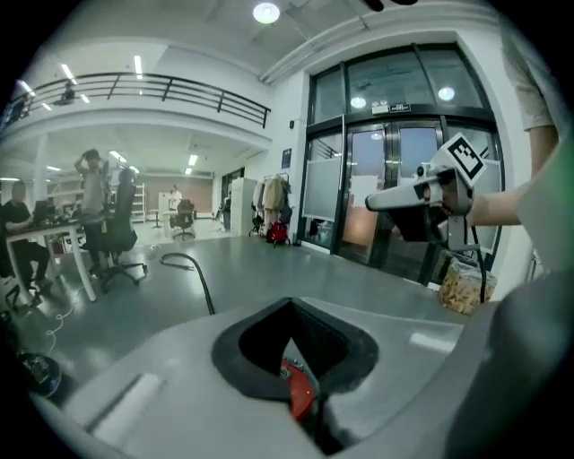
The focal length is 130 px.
depth from camera for the spot at x=267, y=275
Answer in a sentence. The range from the camera to the spot at x=267, y=275 is 1.6m.
Tell me how far into the scene the spot at x=278, y=274 sits, measured from the camera. Answer in a sentence. Looking through the camera, the spot at x=278, y=274 is about 1.6m away.
Is the spot at x=366, y=143 further away from the camera than the spot at x=322, y=223? no
I'm wondering how far the spot at x=334, y=160 is from the spot at x=258, y=147. Answer in a sentence. The direct distance between the spot at x=258, y=147 and the spot at x=334, y=160 works out to 1.9m.
Need the closer of the spot at x=334, y=160 and the spot at x=258, y=147 to the camera. Answer in a sentence. Comparing the spot at x=334, y=160 and the spot at x=258, y=147, the smaller distance from the camera belongs to the spot at x=334, y=160.
Depth of the spot at x=164, y=252 from the viewer? Answer in a sentence. The z-distance from the camera to the spot at x=164, y=252 is 1.7m.
Any idea how far the spot at x=267, y=275 is from the spot at x=366, y=143? Answer in a sentence. The real-world distance between the spot at x=267, y=275 and the spot at x=366, y=143 is approximately 2.4m.
